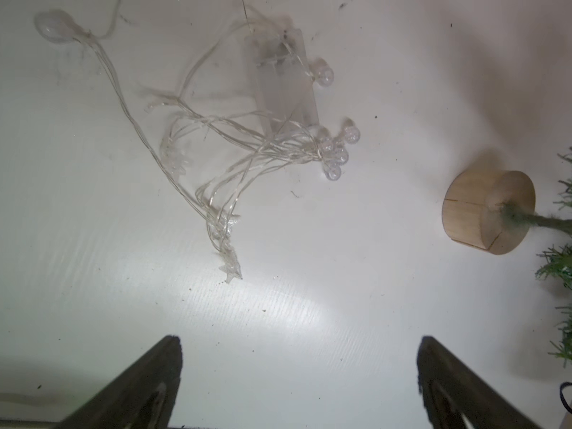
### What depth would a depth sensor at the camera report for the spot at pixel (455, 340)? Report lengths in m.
0.35 meters

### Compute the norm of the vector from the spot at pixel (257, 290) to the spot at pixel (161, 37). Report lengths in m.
0.22 meters

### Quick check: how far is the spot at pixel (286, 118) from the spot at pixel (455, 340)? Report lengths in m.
0.39 meters

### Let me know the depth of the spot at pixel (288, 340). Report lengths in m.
0.27 meters

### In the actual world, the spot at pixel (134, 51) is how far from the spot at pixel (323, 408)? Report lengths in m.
0.40 meters

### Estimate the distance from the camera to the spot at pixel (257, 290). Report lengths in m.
0.25 meters

